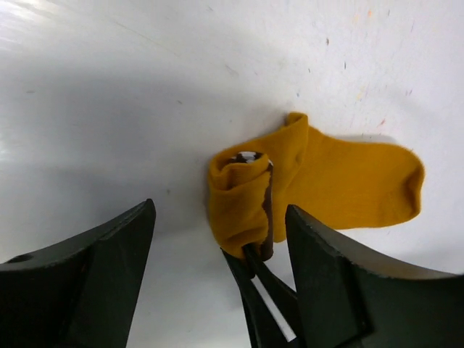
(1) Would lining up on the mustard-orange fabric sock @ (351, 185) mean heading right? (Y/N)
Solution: Y
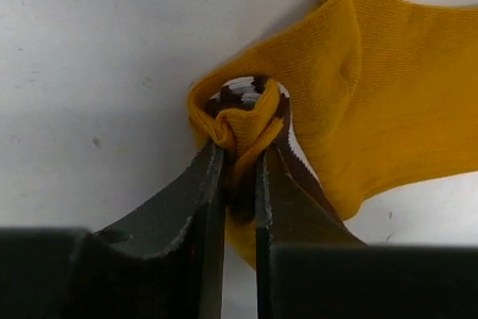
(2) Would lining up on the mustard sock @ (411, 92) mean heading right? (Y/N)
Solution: Y
